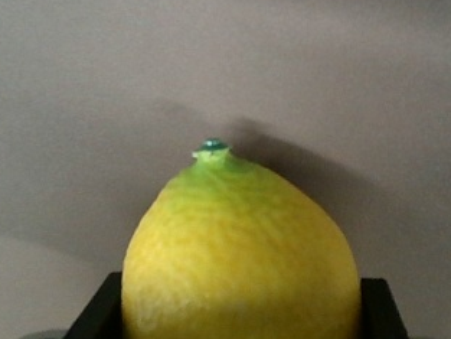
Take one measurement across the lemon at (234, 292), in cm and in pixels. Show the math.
Physical span ~ 5.7 cm
Endpoints: (123, 292), (359, 292)
Span in the image = 359 - 123 = 236 px
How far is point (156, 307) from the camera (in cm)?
12.4
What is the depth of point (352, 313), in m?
0.13
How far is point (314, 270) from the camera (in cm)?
12.8
